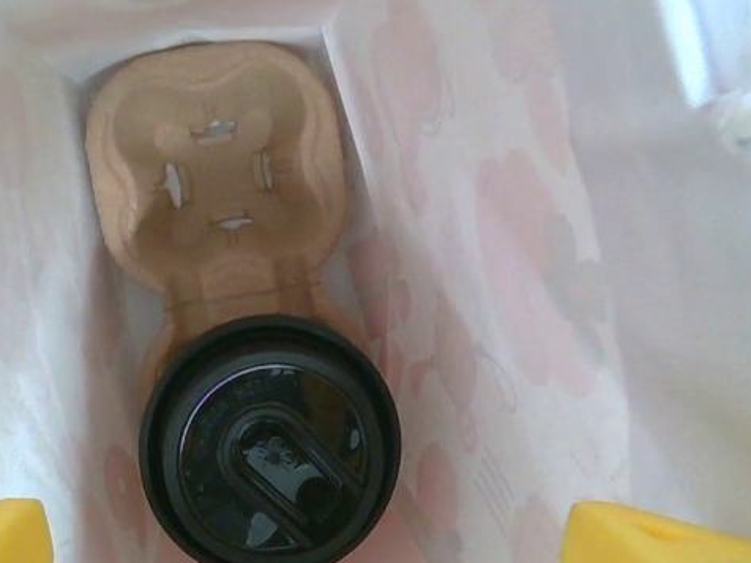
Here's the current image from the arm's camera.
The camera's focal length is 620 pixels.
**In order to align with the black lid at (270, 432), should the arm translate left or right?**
Left.

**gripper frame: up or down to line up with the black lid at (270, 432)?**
Down.

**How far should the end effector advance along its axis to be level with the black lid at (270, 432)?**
3.5 in.

